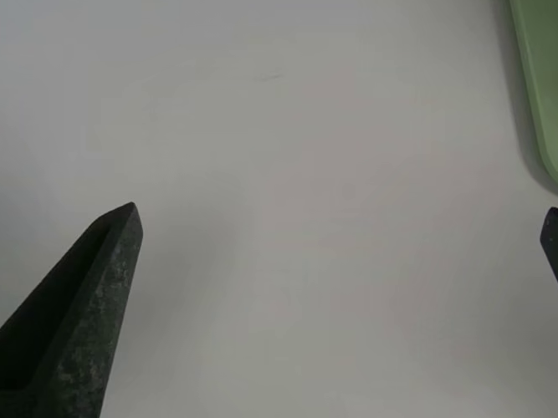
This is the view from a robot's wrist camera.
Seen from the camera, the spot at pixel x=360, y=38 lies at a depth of 32.6 cm.
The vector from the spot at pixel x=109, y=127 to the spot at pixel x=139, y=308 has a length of 10.3 cm.
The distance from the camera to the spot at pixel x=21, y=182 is 30.2 cm.
